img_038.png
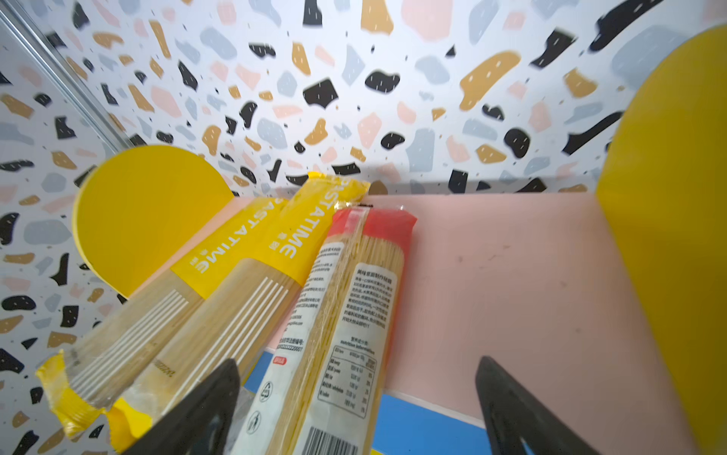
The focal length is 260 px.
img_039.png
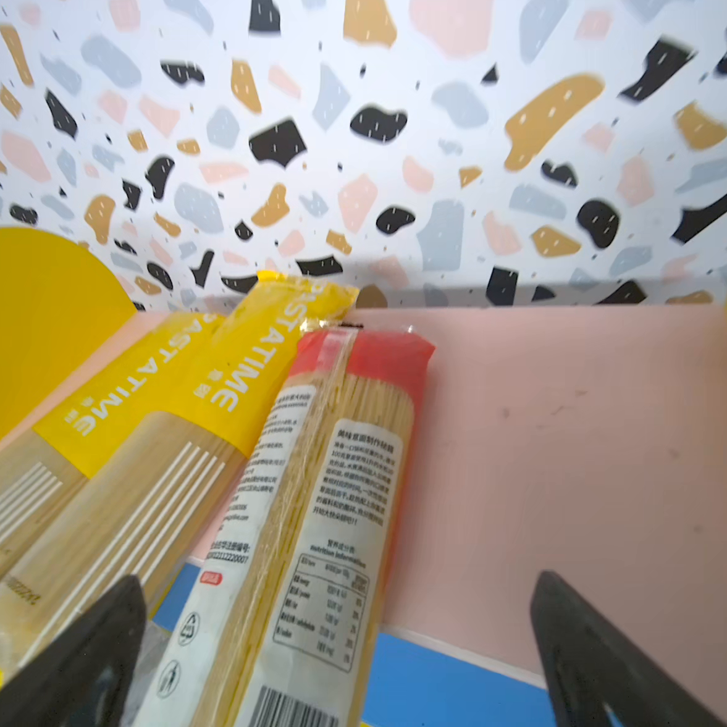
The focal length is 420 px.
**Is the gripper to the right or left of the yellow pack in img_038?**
right

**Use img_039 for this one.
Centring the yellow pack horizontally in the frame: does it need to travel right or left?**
right

